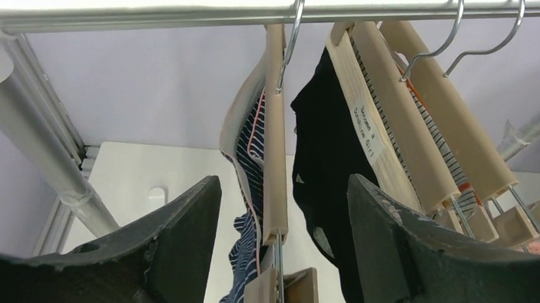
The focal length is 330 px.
Please say if the white rack pole at (32, 8) is on the left or right of the tool. Format: JSON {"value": "left"}
Along the approach vector, what's the offset from the TCP to the white rack pole at (32, 8), in mm? No need to be exact. Format: JSON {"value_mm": 42}
